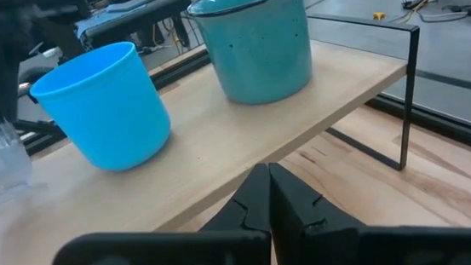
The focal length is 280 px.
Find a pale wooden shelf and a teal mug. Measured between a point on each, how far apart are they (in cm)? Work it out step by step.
Pale wooden shelf: pixel (306, 111), depth: about 24.3 cm
Teal mug: pixel (257, 34), depth: about 22.4 cm
Gap in the image plane: about 7.5 cm
Depth gap = 24.3 - 22.4 = 1.9 cm
Total distance = sqrt(gap in the image plane^2 + depth gap^2) = sqrt(7.5^2 + 1.9^2) = 7.7 cm
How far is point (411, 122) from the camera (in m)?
0.39
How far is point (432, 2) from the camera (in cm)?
258.0
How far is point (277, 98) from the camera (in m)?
0.27
